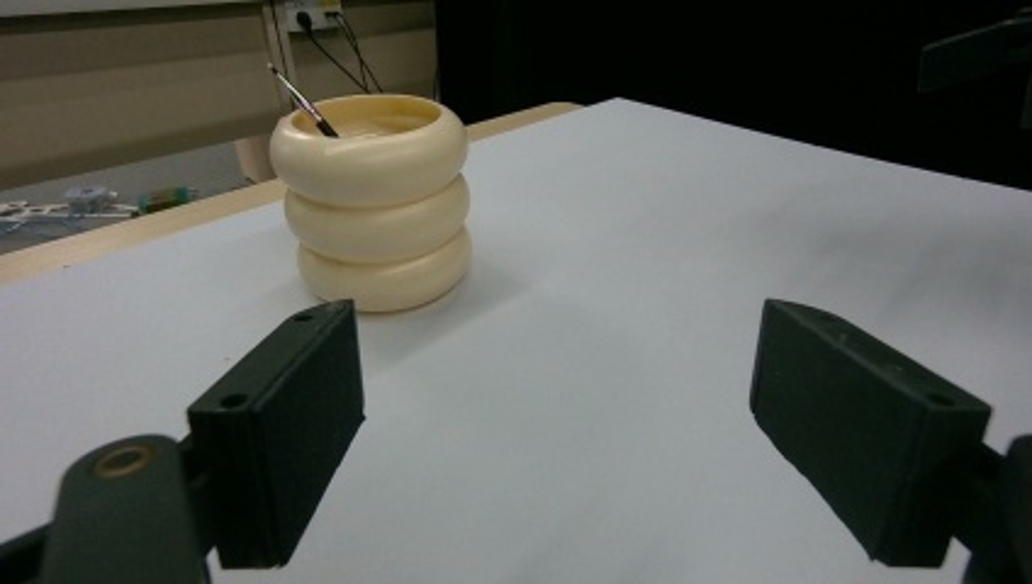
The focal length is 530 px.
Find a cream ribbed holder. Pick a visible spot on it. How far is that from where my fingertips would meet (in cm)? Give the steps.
Where the fingertips would meet: pixel (561, 327), depth ≈ 11.4 cm
Cream ribbed holder: pixel (378, 191), depth ≈ 25.6 cm
Forward = object depth − fingertip depth = 25.6 − 11.4 = 14.2 cm
Right of the fingertips ≈ -7.6 cm
Down from the fingertips ≈ -5.7 cm
Total distance = √(forward² + right² + down²) = √(14.2² + (-7.6)² + (-5.7)²) = 17.1 cm
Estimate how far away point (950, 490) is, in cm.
6.8
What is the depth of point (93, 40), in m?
1.301
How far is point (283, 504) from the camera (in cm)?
7.3
